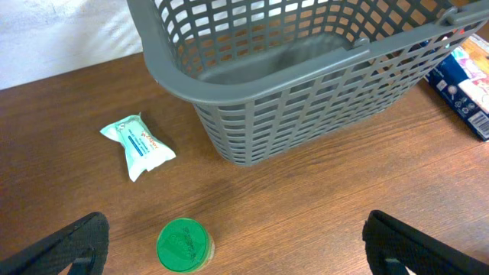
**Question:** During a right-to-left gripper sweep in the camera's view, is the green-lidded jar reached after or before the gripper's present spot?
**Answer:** after

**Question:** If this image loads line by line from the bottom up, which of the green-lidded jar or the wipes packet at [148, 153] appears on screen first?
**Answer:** the green-lidded jar

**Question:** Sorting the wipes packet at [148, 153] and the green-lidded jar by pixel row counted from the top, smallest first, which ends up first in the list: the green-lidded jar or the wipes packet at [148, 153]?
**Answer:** the wipes packet

